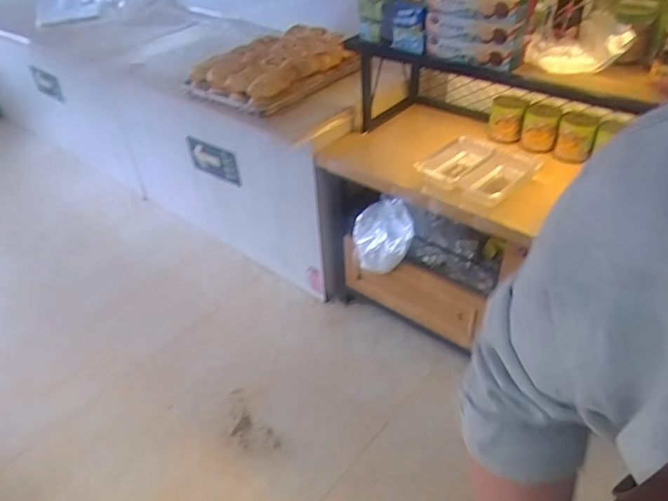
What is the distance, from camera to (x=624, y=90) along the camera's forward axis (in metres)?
1.089

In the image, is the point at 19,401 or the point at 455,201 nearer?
the point at 455,201

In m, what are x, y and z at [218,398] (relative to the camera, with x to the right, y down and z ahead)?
(-0.364, 0.466, 1.645)

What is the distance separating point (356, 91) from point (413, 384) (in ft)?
3.179

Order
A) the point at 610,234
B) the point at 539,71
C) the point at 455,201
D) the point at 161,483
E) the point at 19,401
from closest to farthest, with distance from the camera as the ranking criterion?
the point at 610,234 < the point at 539,71 < the point at 455,201 < the point at 161,483 < the point at 19,401

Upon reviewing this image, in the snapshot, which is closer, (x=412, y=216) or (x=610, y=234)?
(x=610, y=234)

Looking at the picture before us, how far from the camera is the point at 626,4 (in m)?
1.139

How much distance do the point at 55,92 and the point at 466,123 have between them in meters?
1.912

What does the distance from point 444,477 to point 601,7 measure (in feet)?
4.068

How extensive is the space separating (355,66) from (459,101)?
0.365 meters

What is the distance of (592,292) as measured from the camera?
0.822 ft

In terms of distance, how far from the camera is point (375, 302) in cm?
188.8

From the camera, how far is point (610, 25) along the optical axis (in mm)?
1174

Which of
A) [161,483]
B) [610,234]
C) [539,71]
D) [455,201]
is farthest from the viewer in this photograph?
[161,483]

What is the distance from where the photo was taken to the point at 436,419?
1530 mm

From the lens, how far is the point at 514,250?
4.209 ft

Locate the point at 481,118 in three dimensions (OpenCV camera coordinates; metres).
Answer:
(0.463, -0.415, 1.635)

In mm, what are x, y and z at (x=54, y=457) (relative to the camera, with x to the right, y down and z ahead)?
(-783, 579, 1460)

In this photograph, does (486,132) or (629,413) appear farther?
(486,132)

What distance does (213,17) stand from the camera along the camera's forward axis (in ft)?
6.867

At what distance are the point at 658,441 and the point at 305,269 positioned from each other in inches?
65.05

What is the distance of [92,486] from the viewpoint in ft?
4.720

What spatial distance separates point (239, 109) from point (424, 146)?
0.573 m
